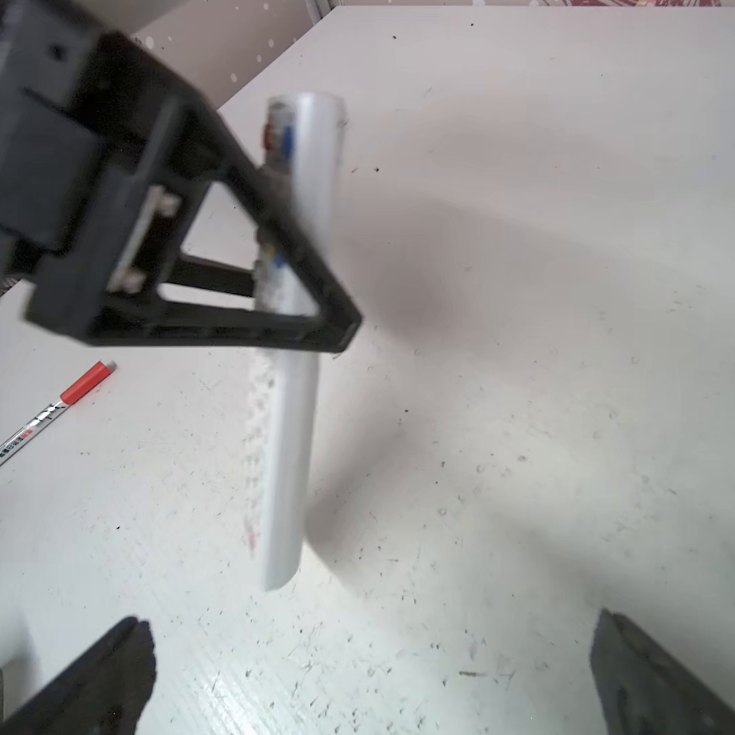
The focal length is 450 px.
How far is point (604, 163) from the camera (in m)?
0.32
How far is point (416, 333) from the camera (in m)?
0.30
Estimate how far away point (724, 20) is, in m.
0.36
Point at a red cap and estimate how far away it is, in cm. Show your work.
Location: (92, 378)
Edges: (64, 402), (106, 365)
Span in the image = √((106 − 64)² + (402 − 365)²) = 56 px
Physical span ≈ 4.3 cm
Distance from the camera = focal length × physical span ÷ span in the image = 450 × 4.3 ÷ 56 = 34.6 cm
